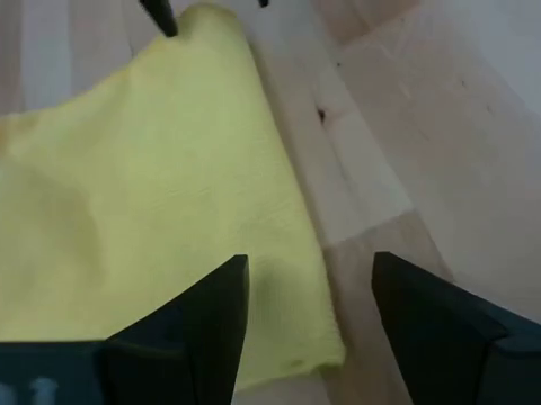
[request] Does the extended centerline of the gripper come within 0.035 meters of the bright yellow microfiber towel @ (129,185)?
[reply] no
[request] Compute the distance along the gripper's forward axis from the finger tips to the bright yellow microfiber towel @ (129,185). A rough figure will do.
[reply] 5 centimeters
